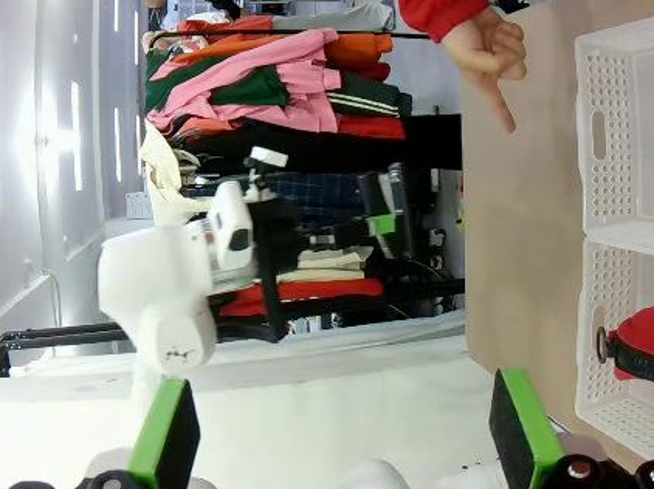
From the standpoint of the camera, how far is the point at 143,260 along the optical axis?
0.563 meters

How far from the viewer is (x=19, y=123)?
3.443 metres

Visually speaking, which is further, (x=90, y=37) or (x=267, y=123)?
(x=90, y=37)

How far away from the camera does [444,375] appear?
6.562ft

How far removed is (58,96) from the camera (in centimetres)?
411.1

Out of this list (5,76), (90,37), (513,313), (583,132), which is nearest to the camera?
(583,132)

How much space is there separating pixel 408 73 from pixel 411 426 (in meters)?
2.214

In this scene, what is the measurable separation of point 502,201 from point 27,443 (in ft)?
5.148

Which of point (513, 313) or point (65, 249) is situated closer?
point (513, 313)

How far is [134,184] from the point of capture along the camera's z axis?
5619mm

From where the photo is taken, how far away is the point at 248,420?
5.744 ft

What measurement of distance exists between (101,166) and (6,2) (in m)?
2.259

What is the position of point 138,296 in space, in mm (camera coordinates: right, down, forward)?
(-197, 55, 565)

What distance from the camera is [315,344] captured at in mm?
2237

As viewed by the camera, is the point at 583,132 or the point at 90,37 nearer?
the point at 583,132

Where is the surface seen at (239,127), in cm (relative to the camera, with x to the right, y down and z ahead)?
(-29.6, -39.3, 185.3)

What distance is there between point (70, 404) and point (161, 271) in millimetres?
1332

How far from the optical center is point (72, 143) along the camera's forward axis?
4.433 metres

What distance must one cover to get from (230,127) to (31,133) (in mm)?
2626

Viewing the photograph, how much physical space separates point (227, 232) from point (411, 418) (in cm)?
157.7

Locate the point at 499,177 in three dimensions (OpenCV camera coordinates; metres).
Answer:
(0.274, -0.106, 0.860)

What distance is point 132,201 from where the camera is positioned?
216.60 inches

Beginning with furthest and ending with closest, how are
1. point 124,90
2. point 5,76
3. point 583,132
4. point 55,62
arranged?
point 124,90 → point 55,62 → point 5,76 → point 583,132
